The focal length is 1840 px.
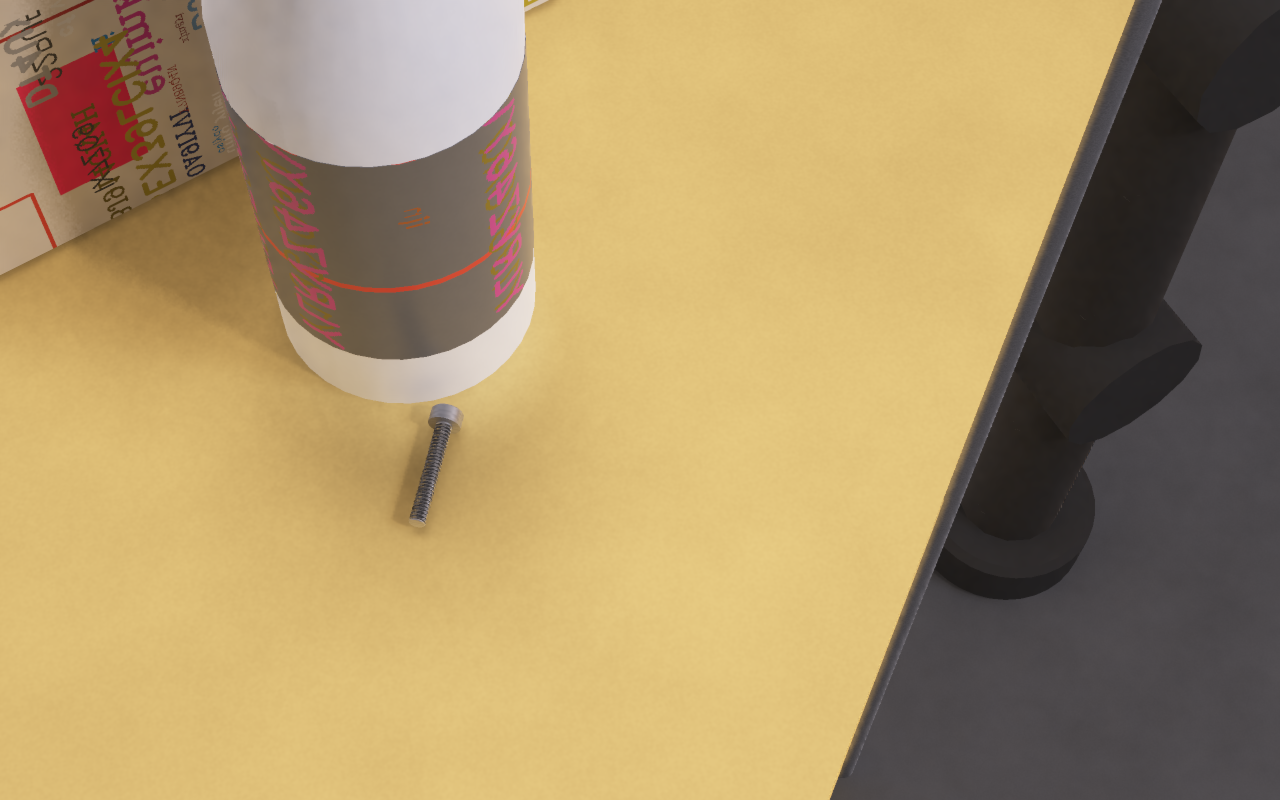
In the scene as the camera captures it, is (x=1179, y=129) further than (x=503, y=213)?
Yes

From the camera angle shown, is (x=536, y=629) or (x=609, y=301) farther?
(x=609, y=301)

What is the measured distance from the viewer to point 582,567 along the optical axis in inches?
12.08

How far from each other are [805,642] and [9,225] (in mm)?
156

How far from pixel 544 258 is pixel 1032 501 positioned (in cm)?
59.2

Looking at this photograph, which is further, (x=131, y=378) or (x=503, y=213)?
(x=131, y=378)

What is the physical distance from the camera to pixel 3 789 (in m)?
0.286

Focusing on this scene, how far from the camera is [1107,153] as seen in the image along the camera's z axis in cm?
65.9

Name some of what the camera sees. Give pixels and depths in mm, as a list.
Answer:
- bolt (443, 428): 315 mm

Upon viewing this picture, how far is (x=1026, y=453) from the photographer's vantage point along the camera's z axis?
33.49 inches

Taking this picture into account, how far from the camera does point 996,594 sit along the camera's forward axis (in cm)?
93.8

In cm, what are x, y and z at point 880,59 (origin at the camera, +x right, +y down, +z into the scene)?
(4.7, -6.7, 36.3)

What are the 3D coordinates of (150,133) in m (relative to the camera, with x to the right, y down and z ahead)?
(-0.087, -0.047, 0.327)

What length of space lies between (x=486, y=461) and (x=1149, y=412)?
753 millimetres

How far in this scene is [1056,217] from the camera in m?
0.489

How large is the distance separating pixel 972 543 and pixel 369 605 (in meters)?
0.658

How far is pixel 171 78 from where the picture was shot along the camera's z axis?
0.319 m

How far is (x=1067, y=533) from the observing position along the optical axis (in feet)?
3.045
